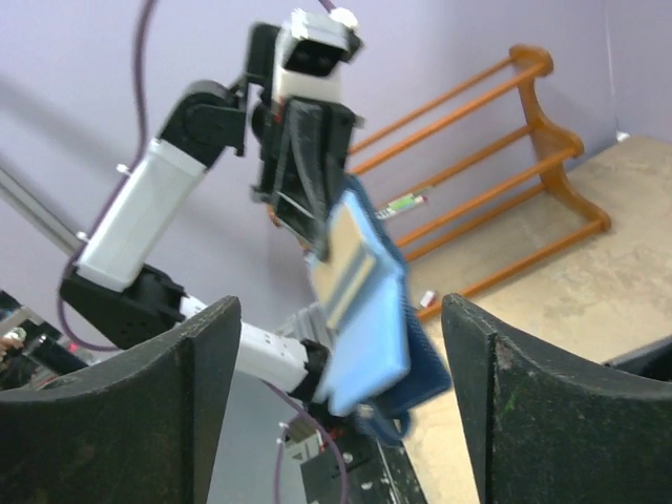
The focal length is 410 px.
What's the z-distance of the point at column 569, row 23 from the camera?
~74.1 cm
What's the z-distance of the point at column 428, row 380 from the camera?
~22.8 cm
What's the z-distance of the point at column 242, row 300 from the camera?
~88.3 cm
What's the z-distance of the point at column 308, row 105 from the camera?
~31.4 cm
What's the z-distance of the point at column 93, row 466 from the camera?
~6.4 cm
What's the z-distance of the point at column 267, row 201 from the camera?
~35.8 cm
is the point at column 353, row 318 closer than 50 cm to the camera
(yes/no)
Yes
